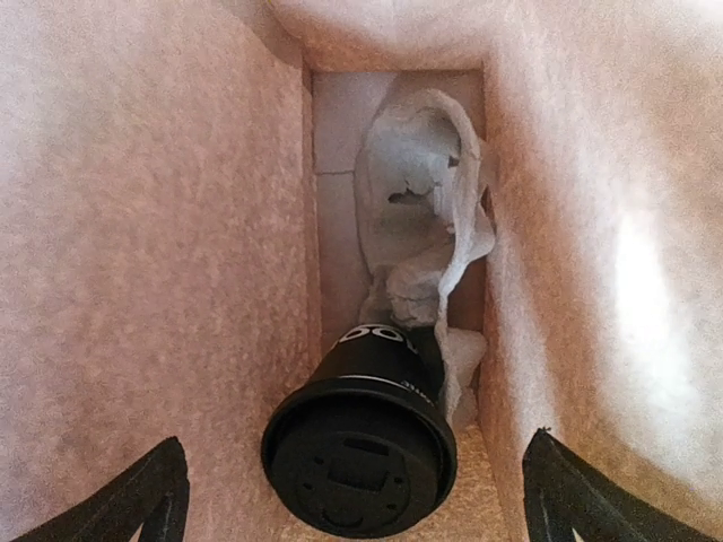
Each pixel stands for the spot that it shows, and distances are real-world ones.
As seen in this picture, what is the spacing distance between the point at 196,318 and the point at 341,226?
5.97 inches

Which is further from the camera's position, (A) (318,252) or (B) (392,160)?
(A) (318,252)

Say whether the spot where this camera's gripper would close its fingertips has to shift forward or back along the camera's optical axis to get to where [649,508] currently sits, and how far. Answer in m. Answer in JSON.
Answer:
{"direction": "back", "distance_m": 0.042}

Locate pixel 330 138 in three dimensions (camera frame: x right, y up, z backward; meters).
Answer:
(-0.015, 0.087, -0.252)

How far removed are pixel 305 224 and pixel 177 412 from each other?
0.147 metres

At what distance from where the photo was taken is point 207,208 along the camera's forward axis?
0.131 m

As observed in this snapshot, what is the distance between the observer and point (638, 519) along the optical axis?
4.9 centimetres

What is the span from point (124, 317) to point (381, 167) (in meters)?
0.176

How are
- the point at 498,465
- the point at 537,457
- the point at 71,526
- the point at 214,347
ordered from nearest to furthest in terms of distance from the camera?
1. the point at 71,526
2. the point at 537,457
3. the point at 214,347
4. the point at 498,465

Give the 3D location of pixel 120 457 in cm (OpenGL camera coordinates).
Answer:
(-6.2, -5.1, -8.3)

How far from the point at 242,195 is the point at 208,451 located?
10.2 centimetres

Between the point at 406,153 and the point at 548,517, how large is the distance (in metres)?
0.194

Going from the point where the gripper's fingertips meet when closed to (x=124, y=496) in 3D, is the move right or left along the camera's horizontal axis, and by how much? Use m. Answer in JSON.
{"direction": "left", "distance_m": 0.049}

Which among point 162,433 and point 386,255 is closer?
point 162,433

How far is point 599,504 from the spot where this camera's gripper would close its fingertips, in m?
0.061

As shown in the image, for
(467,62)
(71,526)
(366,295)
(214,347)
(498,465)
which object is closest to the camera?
(71,526)

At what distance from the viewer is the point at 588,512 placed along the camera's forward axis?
0.061 metres

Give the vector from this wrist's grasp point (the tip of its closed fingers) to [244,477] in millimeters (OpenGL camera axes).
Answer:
(-48, -38, -54)

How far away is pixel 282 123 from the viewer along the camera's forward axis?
0.195m

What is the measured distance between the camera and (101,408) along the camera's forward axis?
0.079 metres

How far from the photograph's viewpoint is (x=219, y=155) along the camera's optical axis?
137 mm

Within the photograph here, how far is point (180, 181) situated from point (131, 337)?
0.051 meters

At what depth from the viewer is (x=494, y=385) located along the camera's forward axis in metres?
0.210

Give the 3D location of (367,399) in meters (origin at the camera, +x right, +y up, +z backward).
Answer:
(0.005, -0.046, -0.132)

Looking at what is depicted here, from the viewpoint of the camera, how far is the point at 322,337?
26.8 cm

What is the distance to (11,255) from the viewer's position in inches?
2.21
